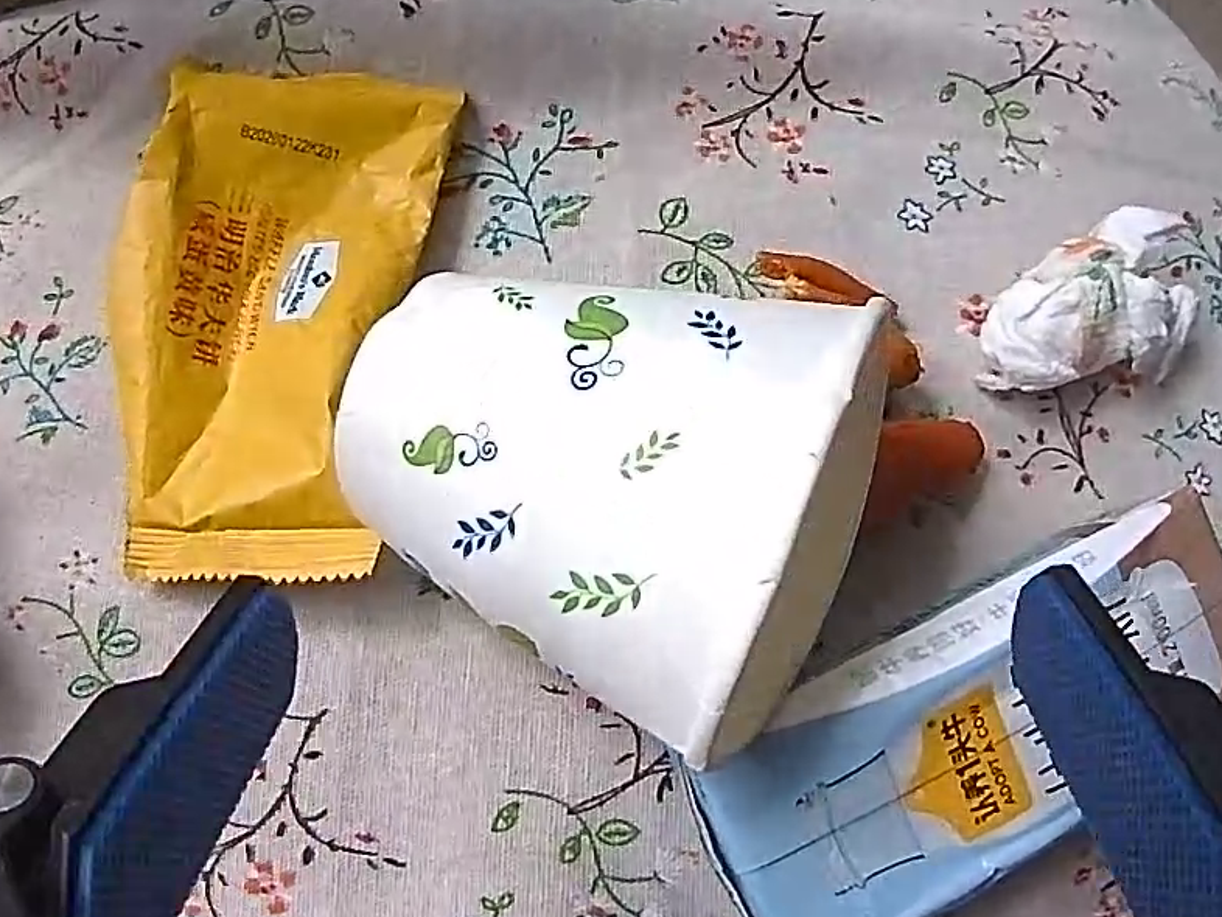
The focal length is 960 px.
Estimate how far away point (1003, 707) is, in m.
0.155
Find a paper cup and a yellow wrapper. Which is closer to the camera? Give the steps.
Paper cup: at (635, 474), depth ≈ 13.4 cm
Yellow wrapper: at (280, 201), depth ≈ 20.9 cm
Comparison: 13.4 < 20.9
Closer: paper cup
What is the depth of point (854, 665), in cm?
15.8
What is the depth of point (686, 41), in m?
0.244
